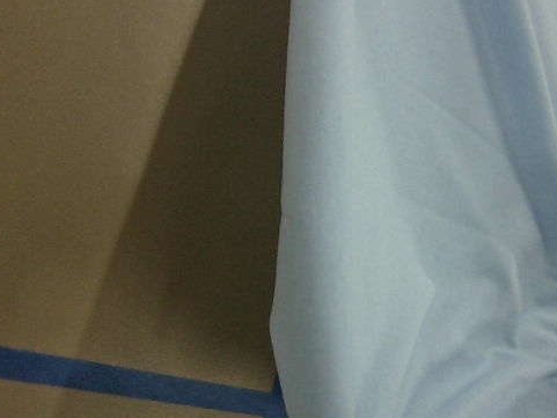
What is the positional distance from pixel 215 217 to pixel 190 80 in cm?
5.5

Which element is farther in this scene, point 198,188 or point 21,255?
point 198,188

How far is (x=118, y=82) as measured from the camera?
199 mm

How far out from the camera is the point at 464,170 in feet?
0.93

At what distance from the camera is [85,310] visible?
192 millimetres

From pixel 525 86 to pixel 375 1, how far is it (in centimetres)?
11.0

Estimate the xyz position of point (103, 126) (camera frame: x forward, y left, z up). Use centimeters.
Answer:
(19.6, 6.2, 2.9)

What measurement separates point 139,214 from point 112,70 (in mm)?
53

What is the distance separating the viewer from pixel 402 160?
26.3 cm

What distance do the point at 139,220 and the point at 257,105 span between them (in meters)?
0.07

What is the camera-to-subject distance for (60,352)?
18.8 cm

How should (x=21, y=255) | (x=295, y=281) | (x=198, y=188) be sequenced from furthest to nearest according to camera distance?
(x=198, y=188) → (x=21, y=255) → (x=295, y=281)

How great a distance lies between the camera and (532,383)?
278 mm

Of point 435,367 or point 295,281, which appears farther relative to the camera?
point 435,367

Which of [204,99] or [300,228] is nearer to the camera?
[300,228]

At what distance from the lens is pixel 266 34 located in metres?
0.23

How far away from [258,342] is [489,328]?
5.15 inches

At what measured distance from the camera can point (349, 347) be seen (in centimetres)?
16.2

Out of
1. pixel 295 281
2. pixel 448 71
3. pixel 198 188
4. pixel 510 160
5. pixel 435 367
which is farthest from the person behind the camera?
pixel 510 160

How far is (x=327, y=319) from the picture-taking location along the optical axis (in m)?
0.16

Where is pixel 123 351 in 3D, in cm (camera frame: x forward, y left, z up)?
(19.8, 5.6, -5.1)

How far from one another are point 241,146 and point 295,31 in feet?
0.18

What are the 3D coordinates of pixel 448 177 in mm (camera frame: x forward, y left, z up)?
(277, -89, 16)
